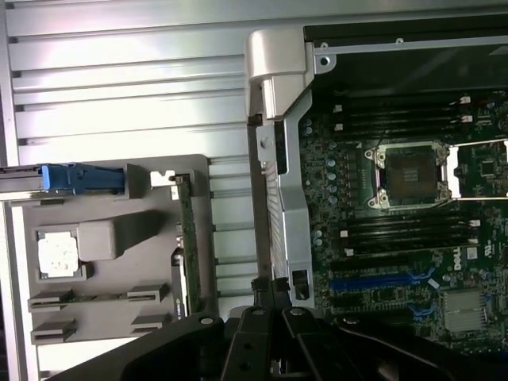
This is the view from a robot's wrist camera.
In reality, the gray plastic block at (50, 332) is 2.5 cm wide.
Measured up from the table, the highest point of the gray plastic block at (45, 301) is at 3.3 cm.
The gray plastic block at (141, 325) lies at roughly 34.5 cm from the camera.
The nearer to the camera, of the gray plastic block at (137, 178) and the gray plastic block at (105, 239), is the gray plastic block at (105, 239).
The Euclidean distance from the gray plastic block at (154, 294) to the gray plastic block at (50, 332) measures 12.1 cm.
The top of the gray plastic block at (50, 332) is 3.1 cm above the table.
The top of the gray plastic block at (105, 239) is 14.0 cm above the table.
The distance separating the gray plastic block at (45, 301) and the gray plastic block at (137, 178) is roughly 16.6 cm.
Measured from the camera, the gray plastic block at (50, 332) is 33.9 cm away.
